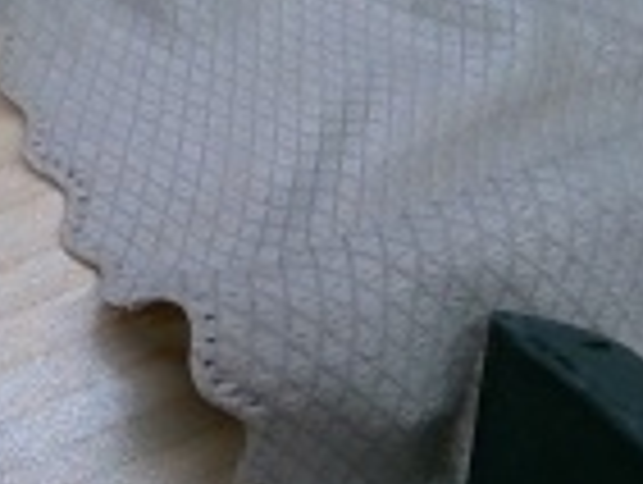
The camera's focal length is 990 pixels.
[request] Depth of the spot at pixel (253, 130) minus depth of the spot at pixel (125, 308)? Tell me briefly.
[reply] Close to 2.1 cm.
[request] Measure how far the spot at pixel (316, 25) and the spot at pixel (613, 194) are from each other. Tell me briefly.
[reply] About 6.1 cm apart.
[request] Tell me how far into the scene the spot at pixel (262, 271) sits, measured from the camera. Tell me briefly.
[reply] The depth is 9.5 cm.
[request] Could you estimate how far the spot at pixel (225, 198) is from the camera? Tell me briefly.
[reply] The camera is 13.0 cm from the spot at pixel (225, 198).
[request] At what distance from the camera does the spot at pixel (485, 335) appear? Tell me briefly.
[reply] Roughly 9.8 cm.
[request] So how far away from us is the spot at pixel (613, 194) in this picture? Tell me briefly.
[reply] 10.5 cm from the camera.
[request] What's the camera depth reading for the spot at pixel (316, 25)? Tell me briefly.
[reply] Looks like 15.1 cm.
